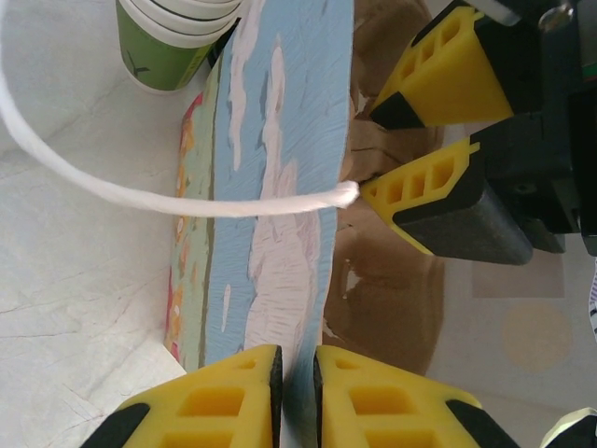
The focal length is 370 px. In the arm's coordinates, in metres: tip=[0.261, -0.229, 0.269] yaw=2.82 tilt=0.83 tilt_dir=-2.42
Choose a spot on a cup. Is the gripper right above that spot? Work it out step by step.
Cup: pixel (162, 58)
Where the gripper would land: (293, 363)
Error right in the image ≈ -0.019 m
Error up in the image ≈ 0.205 m
Image right, in the arm's axes = (cos(yaw), sin(yaw)) = (cos(2.82), sin(2.82)) = (-0.949, 0.316)
Image up, in the arm's axes = (-sin(yaw), cos(yaw)) = (-0.316, -0.949)
Move = error right × image right + error up × image up = -0.019 × (-0.949, 0.316) + 0.205 × (-0.316, -0.949) = (-0.047, -0.201) m
New position = tip + move = (0.261, -0.229) + (-0.047, -0.201) = (0.214, -0.430) m
Distance to move = √((-0.047)² + (-0.201)²) = 0.206 m
Lined up (within 0.02 m)? 0.206 ≥ 0.02, so no
